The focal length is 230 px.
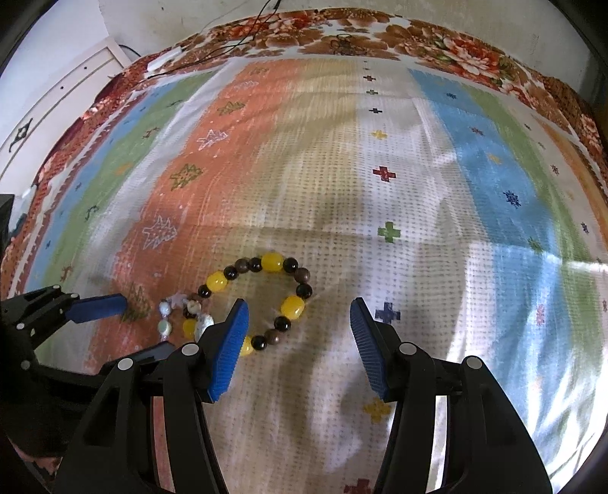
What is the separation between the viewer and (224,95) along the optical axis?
0.292 meters

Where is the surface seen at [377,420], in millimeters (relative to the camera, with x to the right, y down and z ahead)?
(41, 95, 99)

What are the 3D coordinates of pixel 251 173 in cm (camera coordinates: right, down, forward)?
(-4.5, -6.7, 19.6)

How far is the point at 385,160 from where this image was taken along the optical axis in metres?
0.188

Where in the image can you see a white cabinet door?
(57, 106)

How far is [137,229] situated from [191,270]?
0.087 meters

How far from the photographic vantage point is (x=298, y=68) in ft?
1.045

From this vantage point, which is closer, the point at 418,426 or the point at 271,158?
the point at 418,426

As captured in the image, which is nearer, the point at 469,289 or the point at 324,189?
the point at 469,289

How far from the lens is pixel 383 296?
13.4 cm

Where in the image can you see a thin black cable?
(239, 45)

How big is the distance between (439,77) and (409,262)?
42.5 cm

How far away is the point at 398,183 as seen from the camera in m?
0.174

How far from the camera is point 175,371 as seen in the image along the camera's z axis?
6.1 cm

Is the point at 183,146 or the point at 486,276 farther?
the point at 183,146

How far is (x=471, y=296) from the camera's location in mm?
123

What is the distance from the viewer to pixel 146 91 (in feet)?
1.347

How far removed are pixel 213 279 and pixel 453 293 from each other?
157 mm

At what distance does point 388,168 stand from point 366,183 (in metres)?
0.030
